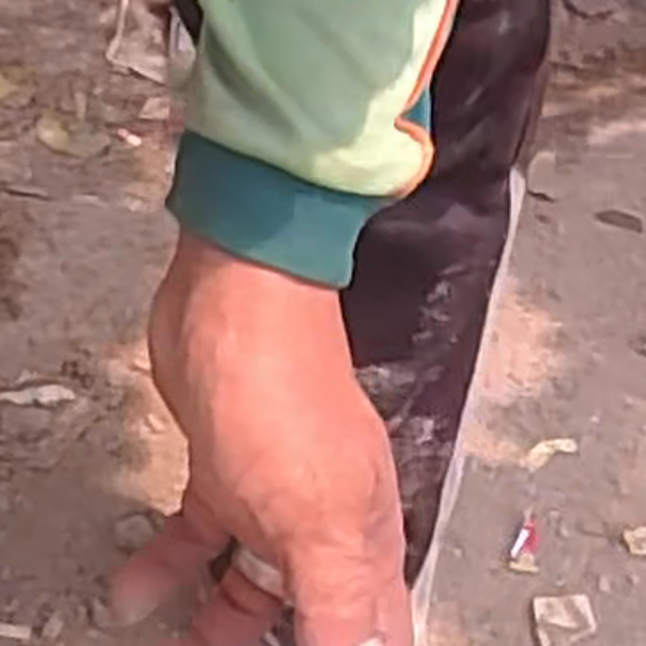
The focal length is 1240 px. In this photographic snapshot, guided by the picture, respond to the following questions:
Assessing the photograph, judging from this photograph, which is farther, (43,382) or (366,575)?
(43,382)

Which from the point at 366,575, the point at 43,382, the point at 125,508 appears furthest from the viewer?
the point at 43,382

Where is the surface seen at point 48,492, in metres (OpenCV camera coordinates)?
(-0.190, 0.117, 0.881)

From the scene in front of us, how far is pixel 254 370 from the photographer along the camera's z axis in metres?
0.334

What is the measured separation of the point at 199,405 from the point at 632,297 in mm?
852

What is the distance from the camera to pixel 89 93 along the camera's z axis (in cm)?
139.8

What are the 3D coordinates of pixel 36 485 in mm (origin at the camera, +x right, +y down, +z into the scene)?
(-200, 113, 887)

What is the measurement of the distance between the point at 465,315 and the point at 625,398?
1.607ft

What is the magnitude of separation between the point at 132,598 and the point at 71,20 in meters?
1.318

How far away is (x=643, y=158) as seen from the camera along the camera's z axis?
4.488 feet

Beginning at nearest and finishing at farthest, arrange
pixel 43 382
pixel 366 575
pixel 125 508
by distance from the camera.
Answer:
pixel 366 575 → pixel 125 508 → pixel 43 382

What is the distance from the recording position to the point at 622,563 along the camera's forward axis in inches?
33.60

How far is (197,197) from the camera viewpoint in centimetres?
35.7

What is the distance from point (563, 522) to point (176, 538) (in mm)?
519

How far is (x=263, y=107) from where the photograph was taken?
34.2 centimetres

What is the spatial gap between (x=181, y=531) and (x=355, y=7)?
0.184 m

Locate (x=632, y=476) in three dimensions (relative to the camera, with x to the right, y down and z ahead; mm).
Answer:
(231, 114, 920)

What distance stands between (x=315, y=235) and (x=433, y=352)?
214 mm

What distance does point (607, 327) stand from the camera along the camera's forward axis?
1.087 metres

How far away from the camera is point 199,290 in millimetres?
348

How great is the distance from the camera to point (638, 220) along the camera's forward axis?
48.80 inches

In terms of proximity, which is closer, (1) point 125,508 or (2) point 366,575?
(2) point 366,575
